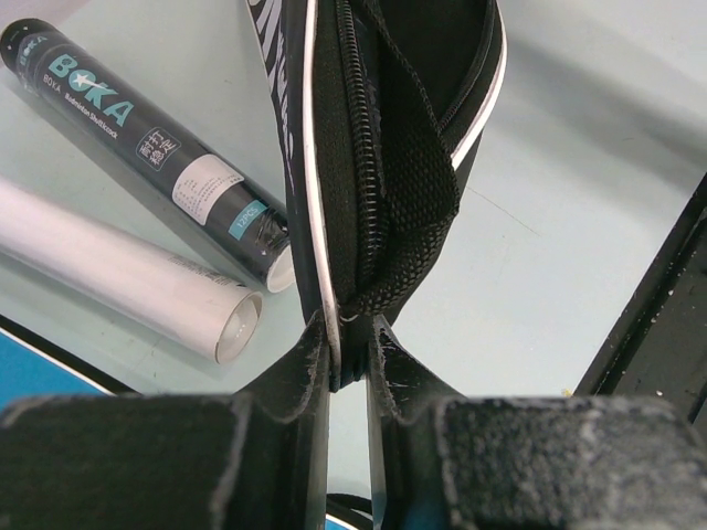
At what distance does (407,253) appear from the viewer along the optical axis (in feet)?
0.43

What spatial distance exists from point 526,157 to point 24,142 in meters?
0.54

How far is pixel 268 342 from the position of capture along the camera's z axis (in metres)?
0.38

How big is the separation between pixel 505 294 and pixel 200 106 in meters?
0.38

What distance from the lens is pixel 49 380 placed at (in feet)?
1.11

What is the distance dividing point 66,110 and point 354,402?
394 millimetres

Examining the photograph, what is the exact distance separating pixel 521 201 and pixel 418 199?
32.1cm

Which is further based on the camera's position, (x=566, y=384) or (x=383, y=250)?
(x=566, y=384)

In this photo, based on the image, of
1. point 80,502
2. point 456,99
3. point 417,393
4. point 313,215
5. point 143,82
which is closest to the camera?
point 80,502

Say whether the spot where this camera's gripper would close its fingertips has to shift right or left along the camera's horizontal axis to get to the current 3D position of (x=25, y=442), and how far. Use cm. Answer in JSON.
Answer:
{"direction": "left", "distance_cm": 2.3}

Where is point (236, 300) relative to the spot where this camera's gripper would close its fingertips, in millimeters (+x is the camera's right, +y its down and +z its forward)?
(-91, 7, 185)

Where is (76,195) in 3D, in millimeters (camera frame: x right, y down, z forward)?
(-289, -75, 441)

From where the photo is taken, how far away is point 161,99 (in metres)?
0.48

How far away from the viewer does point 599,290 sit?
0.39m

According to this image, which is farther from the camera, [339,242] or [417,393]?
[339,242]

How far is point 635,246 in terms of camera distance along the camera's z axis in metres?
0.40

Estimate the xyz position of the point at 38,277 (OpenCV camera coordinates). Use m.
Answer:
(-0.307, 0.009, 0.411)

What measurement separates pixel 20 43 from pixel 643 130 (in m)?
0.64

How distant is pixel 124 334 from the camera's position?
15.35 inches

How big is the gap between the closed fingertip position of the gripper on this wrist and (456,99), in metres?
0.09

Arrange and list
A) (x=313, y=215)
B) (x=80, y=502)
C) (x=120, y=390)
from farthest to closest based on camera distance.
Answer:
(x=120, y=390)
(x=313, y=215)
(x=80, y=502)

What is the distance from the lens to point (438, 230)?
0.13 metres

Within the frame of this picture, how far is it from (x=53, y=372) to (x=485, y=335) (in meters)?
0.36

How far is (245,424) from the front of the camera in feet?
0.13

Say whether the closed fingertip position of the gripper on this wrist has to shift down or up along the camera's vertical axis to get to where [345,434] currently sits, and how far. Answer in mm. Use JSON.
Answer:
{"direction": "down", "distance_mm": 118}

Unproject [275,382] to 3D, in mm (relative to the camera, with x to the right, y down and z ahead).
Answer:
(-16, 23, 85)

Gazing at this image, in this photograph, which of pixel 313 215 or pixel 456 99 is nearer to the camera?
pixel 313 215
